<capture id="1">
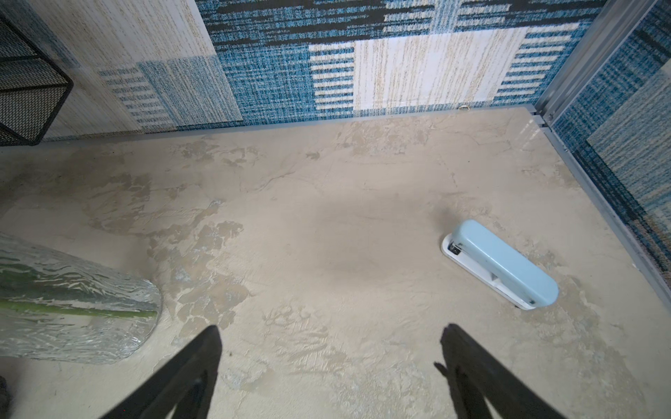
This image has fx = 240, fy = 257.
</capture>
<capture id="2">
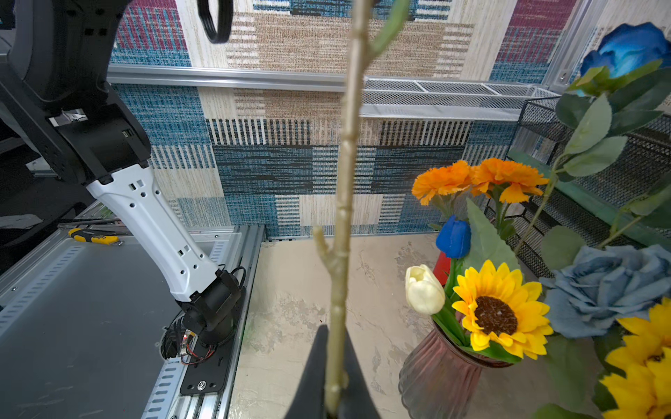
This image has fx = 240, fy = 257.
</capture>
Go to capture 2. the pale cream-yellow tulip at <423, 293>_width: 3.2 centimeters
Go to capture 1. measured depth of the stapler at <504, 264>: 23.7 centimeters
